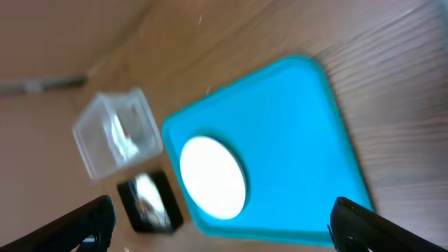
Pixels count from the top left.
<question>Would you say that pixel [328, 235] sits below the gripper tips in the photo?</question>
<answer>Yep</answer>
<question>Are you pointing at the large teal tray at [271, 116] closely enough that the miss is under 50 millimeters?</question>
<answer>Nope</answer>
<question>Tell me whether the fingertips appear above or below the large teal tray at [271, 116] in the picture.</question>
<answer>Below</answer>
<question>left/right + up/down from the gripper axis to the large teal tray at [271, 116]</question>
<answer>Right: 81 millimeters, then down: 76 millimeters</answer>
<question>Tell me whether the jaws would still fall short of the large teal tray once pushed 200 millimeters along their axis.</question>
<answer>Yep</answer>
